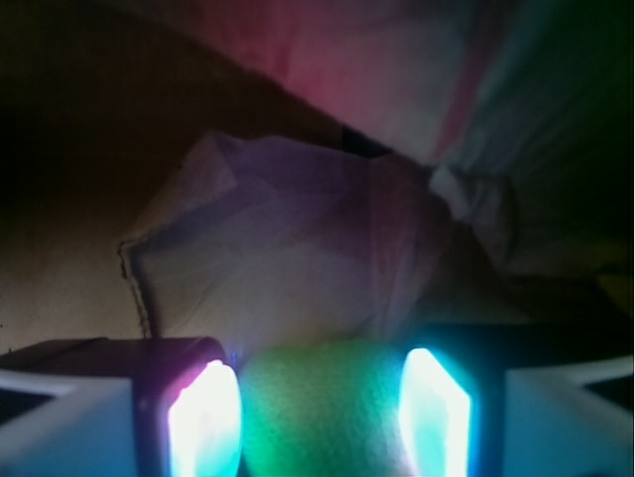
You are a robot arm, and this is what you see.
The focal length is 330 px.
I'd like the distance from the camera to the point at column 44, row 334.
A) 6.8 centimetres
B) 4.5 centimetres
A
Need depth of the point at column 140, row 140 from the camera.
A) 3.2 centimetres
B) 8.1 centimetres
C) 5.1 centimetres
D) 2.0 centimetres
B
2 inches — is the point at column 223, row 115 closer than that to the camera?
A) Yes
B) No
B
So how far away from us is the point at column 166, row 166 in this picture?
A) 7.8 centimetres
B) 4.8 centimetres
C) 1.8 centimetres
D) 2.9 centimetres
A
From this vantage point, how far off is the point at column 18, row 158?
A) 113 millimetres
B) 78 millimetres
B
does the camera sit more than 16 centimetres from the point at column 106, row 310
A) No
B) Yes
A
